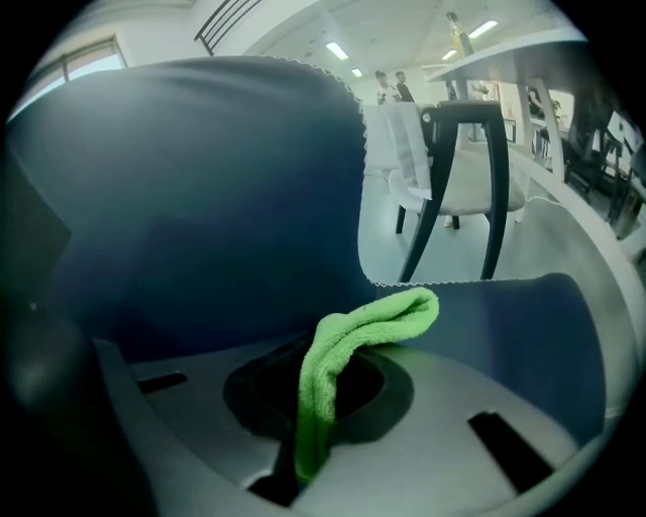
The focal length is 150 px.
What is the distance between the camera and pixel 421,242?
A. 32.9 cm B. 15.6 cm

A

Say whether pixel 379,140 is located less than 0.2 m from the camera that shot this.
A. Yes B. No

B

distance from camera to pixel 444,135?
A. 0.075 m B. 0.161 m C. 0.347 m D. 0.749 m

B

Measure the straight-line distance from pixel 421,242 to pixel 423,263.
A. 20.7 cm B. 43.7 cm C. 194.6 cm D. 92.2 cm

B

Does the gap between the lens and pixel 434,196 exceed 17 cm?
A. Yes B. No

A

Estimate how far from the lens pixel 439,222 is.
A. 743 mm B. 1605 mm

A

